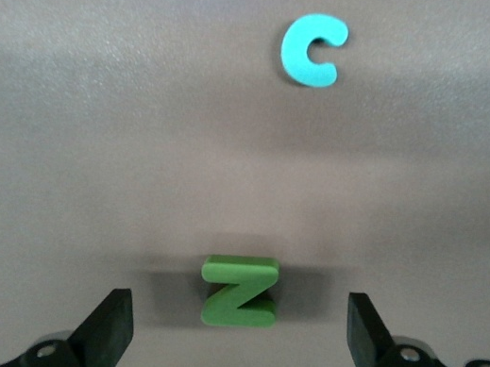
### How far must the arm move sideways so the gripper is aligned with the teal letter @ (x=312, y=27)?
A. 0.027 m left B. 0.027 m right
B

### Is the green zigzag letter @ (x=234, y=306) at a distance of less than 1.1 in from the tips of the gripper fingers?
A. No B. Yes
B

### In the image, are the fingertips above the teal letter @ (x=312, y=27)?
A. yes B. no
B

